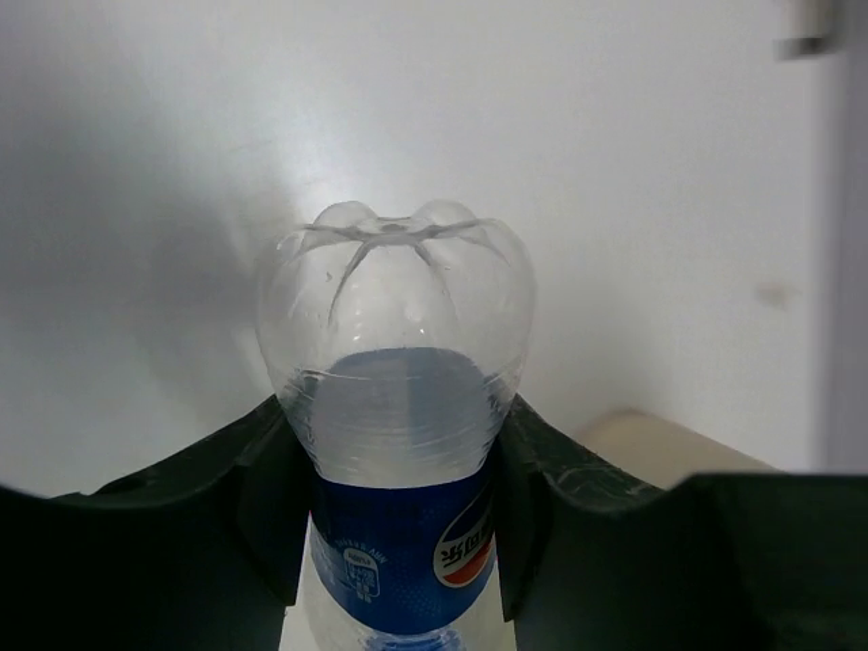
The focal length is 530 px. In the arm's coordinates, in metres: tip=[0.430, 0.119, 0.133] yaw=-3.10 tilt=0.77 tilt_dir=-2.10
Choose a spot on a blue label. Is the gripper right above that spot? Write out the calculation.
Blue label: pixel (402, 555)
Going straight down, the gripper lands at: (404, 390)
Offset right in the picture: about -0.017 m
Offset up in the picture: about -0.022 m
Picture right, in the arm's axes = (cos(yaw), sin(yaw)) = (cos(-3.10), sin(-3.10)) = (-0.999, -0.042)
Picture up, in the arm's axes = (-sin(yaw), cos(yaw)) = (0.042, -0.999)
Move = offset right * picture right + offset up * picture up = -0.017 * (-0.999, -0.042) + (-0.022) * (0.042, -0.999) = (0.016, 0.023) m
Goal = tip + move = (0.430, 0.119) + (0.016, 0.023) = (0.446, 0.142) m
Distance to move = sqrt(0.016^2 + 0.023^2) = 0.028 m
Lined up (within 0.02 m)? 0.028 >= 0.02, so no
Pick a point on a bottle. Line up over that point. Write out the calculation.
Bottle: pixel (423, 410)
Going straight down, the gripper lands at: (404, 390)
Offset right in the picture: about -0.006 m (as if seen from straight overhead; perspective puts the point's pixel right of the landing spot)
Offset up in the picture: about 0.004 m
Picture right, in the arm's axes = (cos(yaw), sin(yaw)) = (cos(-3.10), sin(-3.10)) = (-0.999, -0.042)
Picture up, in the arm's axes = (-sin(yaw), cos(yaw)) = (0.042, -0.999)
Move = offset right * picture right + offset up * picture up = -0.006 * (-0.999, -0.042) + 0.004 * (0.042, -0.999) = (0.006, -0.004) m
Goal = tip + move = (0.430, 0.119) + (0.006, -0.004) = (0.436, 0.115) m
Distance to move = sqrt(0.006^2 + (-0.004)^2) = 0.007 m
Already lined up (within 0.02 m)? 0.007 < 0.02, so yes
